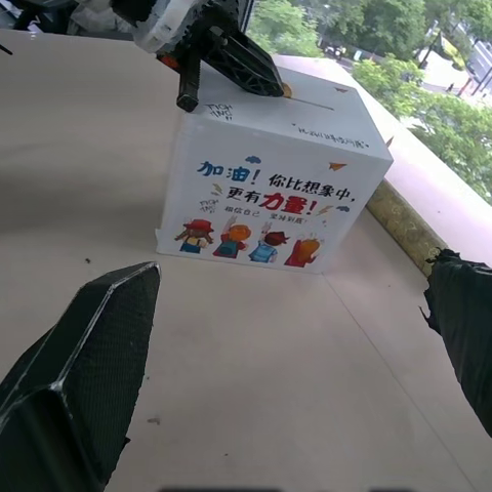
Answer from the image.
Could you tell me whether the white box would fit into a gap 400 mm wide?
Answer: yes
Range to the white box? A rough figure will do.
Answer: 339 mm
